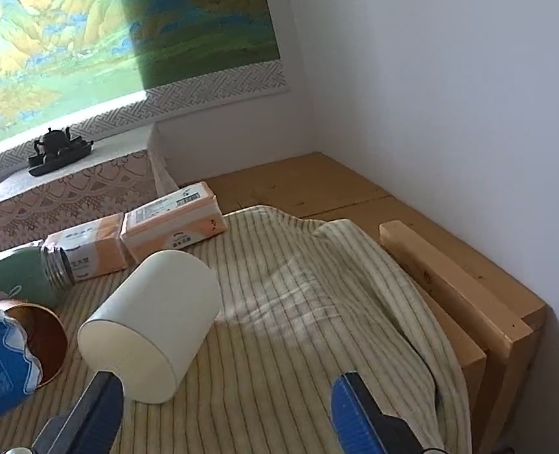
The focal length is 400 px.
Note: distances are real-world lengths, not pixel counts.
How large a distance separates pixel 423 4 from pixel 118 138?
1205mm

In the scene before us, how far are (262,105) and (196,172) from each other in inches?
17.32

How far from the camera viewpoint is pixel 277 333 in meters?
0.286

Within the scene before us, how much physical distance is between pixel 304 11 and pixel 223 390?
1.645 metres

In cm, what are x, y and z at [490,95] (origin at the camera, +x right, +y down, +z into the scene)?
(45.2, -28.6, 73.1)

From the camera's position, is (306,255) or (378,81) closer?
(306,255)

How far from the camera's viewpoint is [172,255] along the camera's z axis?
0.282 m

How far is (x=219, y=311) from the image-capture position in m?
0.295

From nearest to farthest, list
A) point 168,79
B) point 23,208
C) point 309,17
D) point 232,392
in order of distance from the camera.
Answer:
1. point 232,392
2. point 23,208
3. point 309,17
4. point 168,79

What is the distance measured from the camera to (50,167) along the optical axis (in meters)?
1.160

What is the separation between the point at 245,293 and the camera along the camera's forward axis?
34.2cm

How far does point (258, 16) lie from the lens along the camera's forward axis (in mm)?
1629

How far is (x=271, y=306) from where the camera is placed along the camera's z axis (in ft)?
1.038

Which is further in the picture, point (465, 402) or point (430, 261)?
point (430, 261)

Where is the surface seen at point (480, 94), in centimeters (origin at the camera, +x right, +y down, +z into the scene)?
(44.3, -29.5, 76.2)

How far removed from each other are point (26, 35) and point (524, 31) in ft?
5.899

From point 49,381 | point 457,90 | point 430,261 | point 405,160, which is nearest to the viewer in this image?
point 49,381

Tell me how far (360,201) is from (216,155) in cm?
80.0

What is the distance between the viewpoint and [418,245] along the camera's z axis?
0.425 meters

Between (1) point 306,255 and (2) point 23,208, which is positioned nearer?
(1) point 306,255

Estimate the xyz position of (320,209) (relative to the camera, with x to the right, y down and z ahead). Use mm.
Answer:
(132, -57, 1288)

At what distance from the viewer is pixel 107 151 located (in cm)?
120.2

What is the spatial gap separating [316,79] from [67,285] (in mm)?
1540
